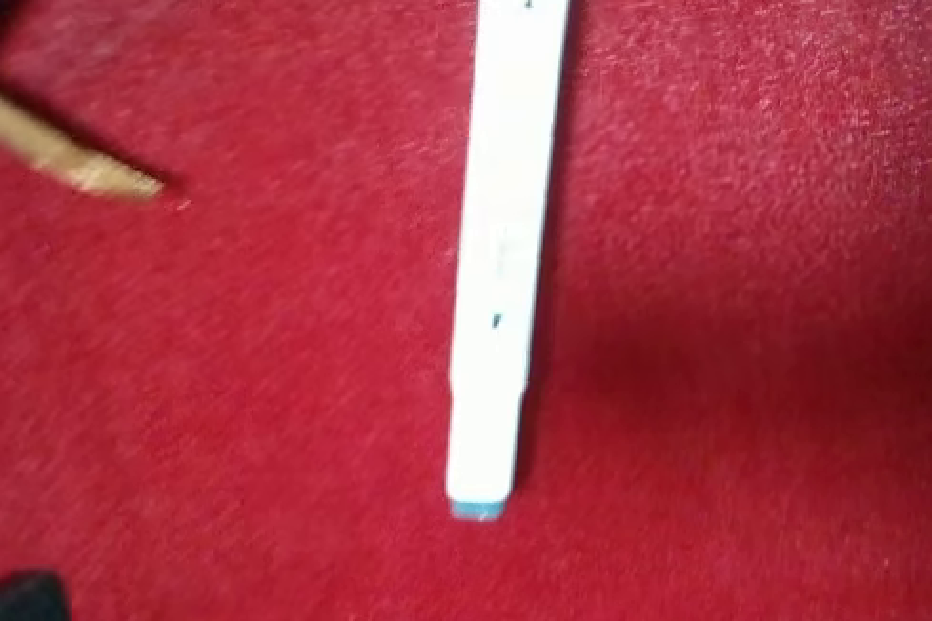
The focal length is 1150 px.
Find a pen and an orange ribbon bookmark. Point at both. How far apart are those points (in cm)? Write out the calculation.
Pen: at (504, 200), depth ≈ 23.1 cm
Orange ribbon bookmark: at (52, 151), depth ≈ 22.0 cm
Difference across the image ≈ 8.5 cm
Depth difference = 23.1 − 22.0 = 1.1 cm
Total distance = √(difference across the image² + depth difference²) = √(8.5² + 1.1²) = 8.6 cm
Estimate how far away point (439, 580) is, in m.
0.262
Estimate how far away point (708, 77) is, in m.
0.233
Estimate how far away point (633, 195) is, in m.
0.239
